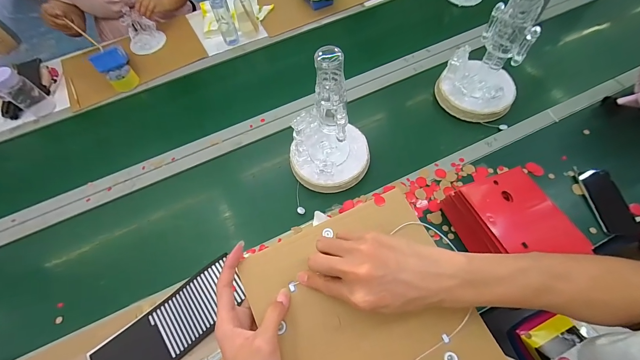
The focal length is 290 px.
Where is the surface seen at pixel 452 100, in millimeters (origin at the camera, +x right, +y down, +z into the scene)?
(385, -230, 831)

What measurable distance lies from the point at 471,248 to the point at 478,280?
1.386 ft

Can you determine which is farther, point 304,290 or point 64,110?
point 64,110

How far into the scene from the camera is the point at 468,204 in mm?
609

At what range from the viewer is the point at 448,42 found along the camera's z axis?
37.23 inches

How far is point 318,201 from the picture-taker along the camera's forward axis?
0.74 m

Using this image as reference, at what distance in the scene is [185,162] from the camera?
2.624 feet

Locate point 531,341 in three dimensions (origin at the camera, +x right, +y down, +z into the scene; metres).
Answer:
(0.455, 0.348, 0.615)

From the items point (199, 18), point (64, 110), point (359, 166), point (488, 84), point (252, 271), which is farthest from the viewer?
point (199, 18)

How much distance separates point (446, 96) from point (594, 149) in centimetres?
49.2

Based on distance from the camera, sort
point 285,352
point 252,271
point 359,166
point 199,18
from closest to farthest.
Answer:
point 285,352
point 252,271
point 359,166
point 199,18

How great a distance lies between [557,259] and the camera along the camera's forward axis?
0.923ft

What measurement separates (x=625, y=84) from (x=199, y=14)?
1.47 m

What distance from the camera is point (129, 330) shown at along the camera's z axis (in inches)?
24.16

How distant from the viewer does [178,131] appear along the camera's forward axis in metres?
1.08

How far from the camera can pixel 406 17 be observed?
1.18 meters

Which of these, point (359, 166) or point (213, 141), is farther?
point (213, 141)

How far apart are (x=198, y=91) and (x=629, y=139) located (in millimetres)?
1363

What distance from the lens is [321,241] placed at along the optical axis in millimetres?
283

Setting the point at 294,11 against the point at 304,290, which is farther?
the point at 294,11

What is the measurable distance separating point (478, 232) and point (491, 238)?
0.101 feet

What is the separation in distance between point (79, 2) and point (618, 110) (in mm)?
1818

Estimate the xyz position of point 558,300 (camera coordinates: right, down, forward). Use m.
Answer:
(0.219, 0.110, 0.262)
